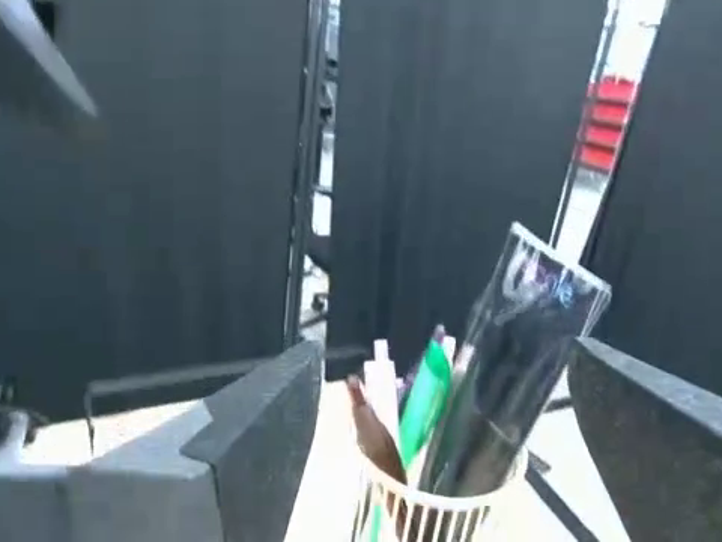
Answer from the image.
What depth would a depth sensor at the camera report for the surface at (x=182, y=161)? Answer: about 1053 mm
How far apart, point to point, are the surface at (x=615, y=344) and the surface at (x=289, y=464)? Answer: about 2826 mm
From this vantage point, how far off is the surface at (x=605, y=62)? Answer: about 1426 mm
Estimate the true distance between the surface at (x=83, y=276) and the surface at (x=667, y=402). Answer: about 1152 mm
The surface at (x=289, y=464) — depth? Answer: about 85 mm
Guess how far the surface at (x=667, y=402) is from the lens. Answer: about 70 mm
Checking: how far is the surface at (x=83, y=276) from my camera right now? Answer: about 1045 mm
